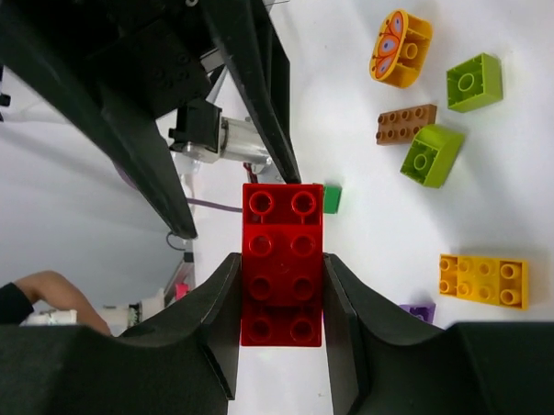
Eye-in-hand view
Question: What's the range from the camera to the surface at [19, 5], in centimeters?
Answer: 12.9

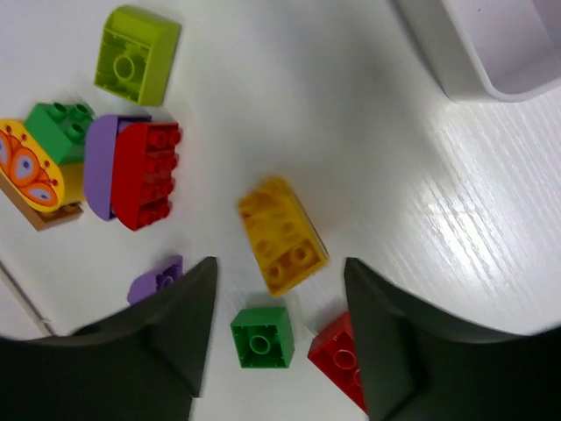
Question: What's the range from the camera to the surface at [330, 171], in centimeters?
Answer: 19.3

